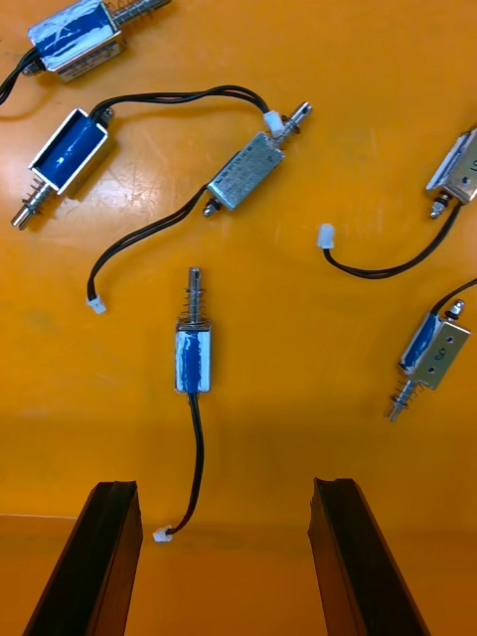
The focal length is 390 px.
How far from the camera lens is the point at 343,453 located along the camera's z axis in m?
0.190

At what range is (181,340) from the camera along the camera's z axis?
0.532 feet

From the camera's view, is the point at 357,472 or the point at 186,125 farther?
the point at 357,472

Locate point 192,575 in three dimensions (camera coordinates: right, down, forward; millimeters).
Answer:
(-16, 117, 169)

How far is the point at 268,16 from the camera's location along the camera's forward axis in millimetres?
152

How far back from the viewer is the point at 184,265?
169 mm

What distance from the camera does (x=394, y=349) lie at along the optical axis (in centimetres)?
18.1

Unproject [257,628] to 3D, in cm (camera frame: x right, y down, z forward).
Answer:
(1.1, 12.4, 14.9)

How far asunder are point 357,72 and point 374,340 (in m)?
0.114

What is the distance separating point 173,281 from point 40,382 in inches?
3.01

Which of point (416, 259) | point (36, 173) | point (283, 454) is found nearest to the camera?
point (36, 173)

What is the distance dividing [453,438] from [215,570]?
0.427ft

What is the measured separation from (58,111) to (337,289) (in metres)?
0.137

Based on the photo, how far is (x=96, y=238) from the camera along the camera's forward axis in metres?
0.164

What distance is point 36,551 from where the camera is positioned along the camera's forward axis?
0.175 m

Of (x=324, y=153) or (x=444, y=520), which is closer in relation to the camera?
(x=324, y=153)

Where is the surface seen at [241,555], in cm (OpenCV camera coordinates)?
(0.6, 11.6, 18.1)

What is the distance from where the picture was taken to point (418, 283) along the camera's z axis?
17.5 centimetres

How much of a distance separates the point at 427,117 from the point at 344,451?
155 mm

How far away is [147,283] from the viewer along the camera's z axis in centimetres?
16.9

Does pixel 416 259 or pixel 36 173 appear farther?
pixel 416 259

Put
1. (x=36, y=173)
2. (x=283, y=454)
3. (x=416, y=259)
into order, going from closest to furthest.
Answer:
1. (x=36, y=173)
2. (x=416, y=259)
3. (x=283, y=454)

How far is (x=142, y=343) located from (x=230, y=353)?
0.039 m
